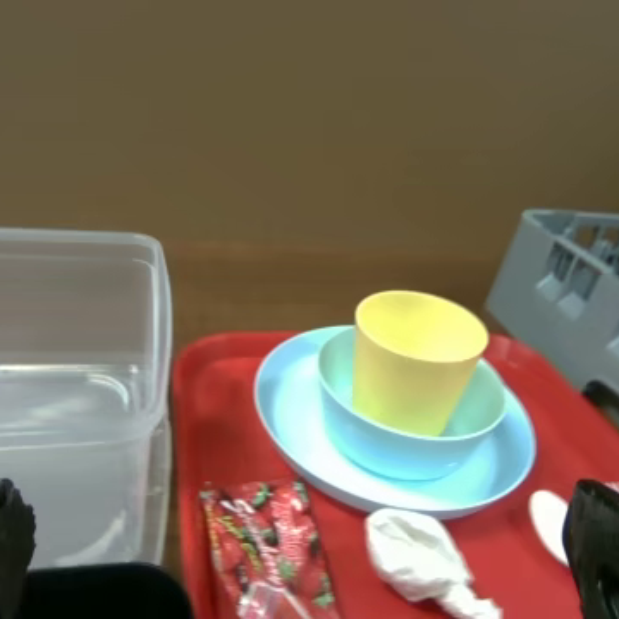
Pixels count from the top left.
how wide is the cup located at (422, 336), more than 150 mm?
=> Nope
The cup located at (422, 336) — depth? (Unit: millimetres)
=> 350 mm
